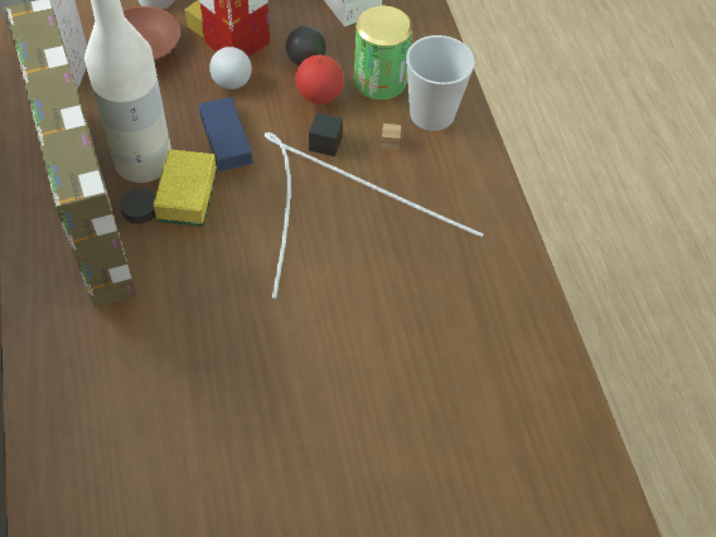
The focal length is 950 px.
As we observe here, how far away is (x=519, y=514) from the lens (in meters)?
0.999

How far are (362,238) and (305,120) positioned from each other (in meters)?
0.209

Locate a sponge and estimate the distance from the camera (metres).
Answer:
[185, 188], 1.175 metres

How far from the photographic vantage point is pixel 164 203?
116.1 cm

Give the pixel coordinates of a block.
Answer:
(225, 134)

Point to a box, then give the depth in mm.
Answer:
(69, 154), 988 mm

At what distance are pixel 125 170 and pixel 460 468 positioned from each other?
0.561 metres

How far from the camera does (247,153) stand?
1.224 metres

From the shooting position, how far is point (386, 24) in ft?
4.070

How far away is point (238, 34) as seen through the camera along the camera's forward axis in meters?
1.302

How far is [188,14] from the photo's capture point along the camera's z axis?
1.354 meters

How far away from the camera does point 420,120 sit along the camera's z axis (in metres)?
1.277

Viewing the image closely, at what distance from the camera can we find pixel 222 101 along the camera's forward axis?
127.0 centimetres

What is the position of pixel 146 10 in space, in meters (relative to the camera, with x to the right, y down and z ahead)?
(-0.303, -0.370, 1.364)

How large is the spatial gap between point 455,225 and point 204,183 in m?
0.319

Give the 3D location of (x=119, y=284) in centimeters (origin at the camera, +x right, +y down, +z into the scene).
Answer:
(-27.6, 1.8, 109.6)

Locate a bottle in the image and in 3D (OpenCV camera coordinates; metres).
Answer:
(125, 85), at (-0.264, -0.208, 1.075)
